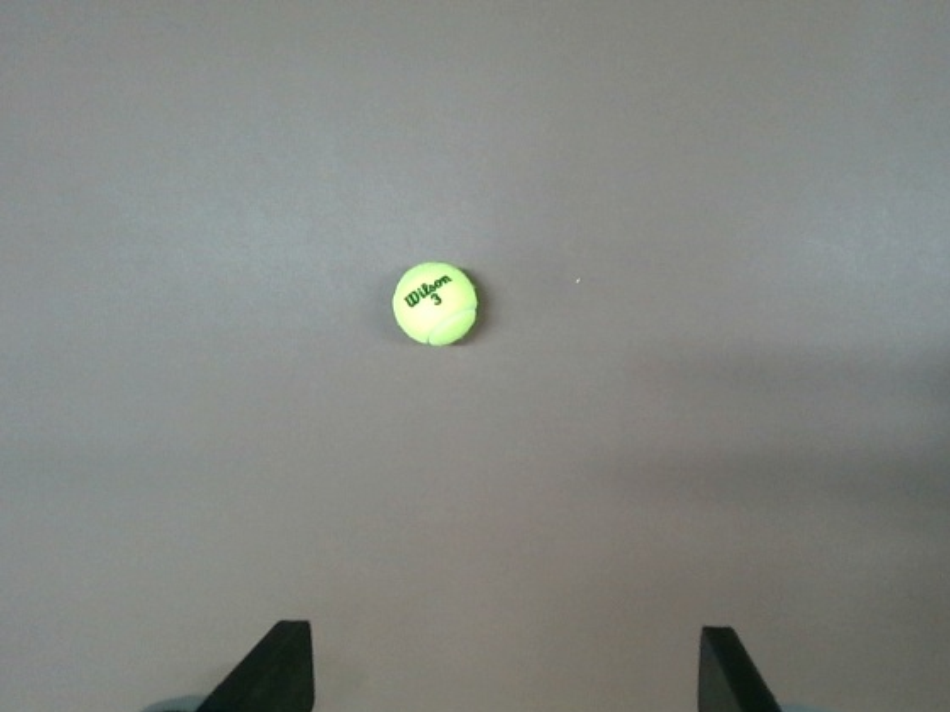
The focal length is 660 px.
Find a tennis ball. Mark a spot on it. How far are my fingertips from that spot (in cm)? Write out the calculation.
Where the fingertips would meet: at (506, 662), depth ≈ 16.4 cm
Tennis ball: at (435, 304), depth ≈ 52.6 cm
Forward = object depth − fingertip depth = 52.6 − 16.4 = 36.2 cm
Right of the fingertips ≈ -8.0 cm
Down from the fingertips ≈ -15.0 cm
Distance = √(forward² + right² + down²) = √(36.2² + (-8.0)² + (-15.0)²) = 40.0 cm
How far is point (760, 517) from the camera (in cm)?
61.4
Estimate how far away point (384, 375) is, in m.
0.592
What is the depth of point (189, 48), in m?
0.544
